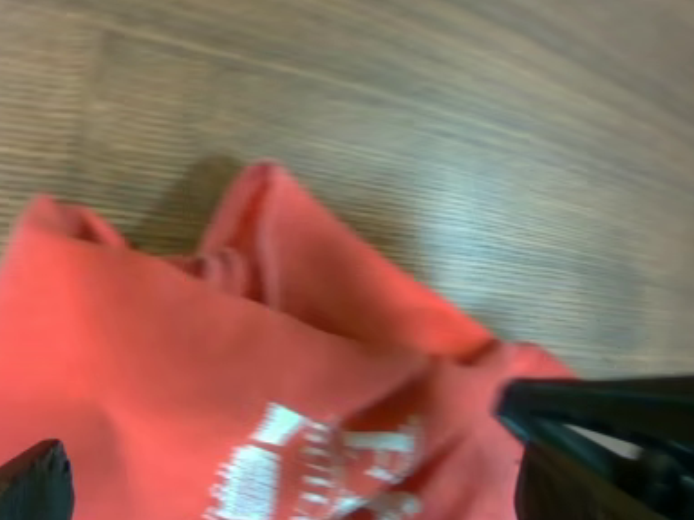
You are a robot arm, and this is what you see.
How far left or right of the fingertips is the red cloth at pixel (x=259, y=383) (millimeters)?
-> left by 12 mm
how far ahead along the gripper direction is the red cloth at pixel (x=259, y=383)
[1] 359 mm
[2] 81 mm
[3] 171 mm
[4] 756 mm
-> 2
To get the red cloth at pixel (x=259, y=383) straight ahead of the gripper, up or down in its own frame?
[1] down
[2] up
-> 1
